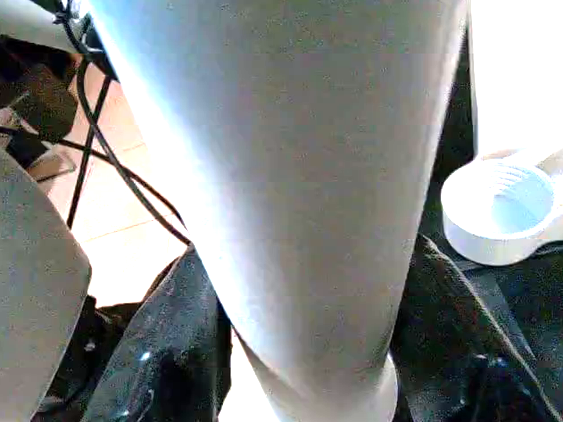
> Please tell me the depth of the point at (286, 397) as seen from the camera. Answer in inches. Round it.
3 in
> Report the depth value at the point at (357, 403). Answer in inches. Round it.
4 in
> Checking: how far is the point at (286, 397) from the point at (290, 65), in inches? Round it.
3 in
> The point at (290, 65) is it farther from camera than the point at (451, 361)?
No
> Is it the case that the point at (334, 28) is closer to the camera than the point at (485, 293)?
Yes
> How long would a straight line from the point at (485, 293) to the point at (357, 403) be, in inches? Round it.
6 in
